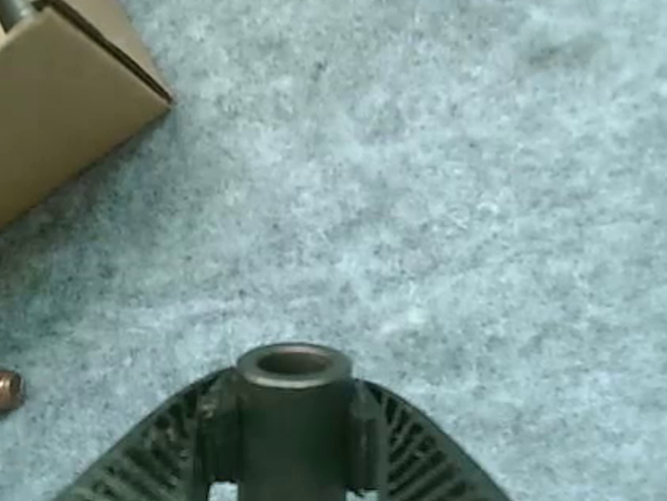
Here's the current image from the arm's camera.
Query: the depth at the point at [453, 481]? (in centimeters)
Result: 9.8 cm
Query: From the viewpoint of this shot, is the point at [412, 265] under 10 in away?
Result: yes
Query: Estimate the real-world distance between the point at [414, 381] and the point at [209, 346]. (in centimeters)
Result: 4.8 cm
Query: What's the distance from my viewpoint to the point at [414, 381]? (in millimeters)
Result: 151 mm
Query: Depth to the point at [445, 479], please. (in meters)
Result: 0.099 m
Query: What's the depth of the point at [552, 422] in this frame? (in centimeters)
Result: 14.3 cm
